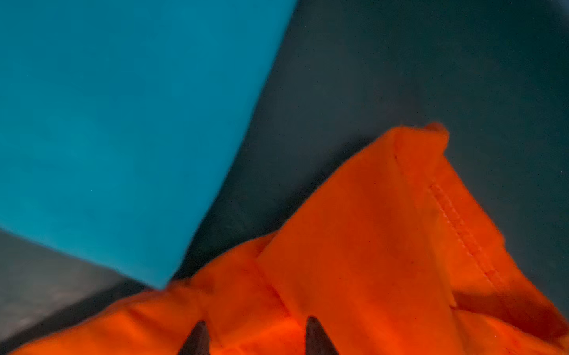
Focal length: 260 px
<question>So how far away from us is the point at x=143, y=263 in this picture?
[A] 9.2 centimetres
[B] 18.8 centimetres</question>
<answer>[A] 9.2 centimetres</answer>
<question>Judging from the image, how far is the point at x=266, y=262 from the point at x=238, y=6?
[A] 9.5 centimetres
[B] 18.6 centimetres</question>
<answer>[A] 9.5 centimetres</answer>
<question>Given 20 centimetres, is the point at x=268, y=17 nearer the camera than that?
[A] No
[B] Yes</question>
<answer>[B] Yes</answer>
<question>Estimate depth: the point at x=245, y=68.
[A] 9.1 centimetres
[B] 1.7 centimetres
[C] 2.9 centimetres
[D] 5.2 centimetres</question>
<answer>[A] 9.1 centimetres</answer>
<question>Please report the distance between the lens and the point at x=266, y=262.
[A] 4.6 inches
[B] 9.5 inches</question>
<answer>[A] 4.6 inches</answer>
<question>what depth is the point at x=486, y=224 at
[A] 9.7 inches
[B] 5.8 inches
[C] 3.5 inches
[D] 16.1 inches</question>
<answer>[B] 5.8 inches</answer>
